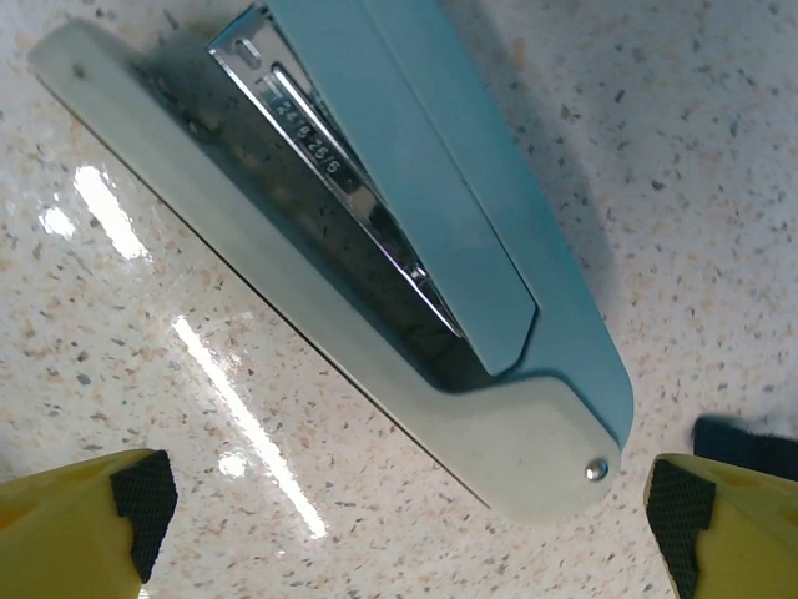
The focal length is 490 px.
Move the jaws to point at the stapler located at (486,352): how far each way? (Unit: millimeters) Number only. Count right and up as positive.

(18, 13)

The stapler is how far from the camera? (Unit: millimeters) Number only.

108

